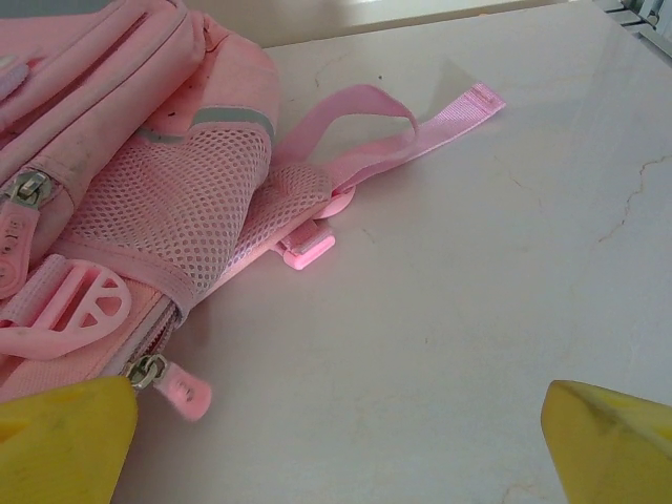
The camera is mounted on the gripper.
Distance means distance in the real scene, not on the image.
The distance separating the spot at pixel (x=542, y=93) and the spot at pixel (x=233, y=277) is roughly 9 inches.
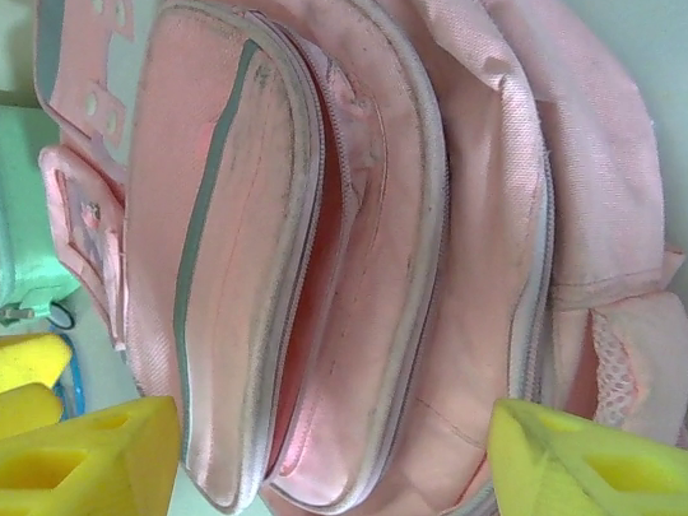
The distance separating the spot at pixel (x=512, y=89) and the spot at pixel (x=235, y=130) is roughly 3 inches.
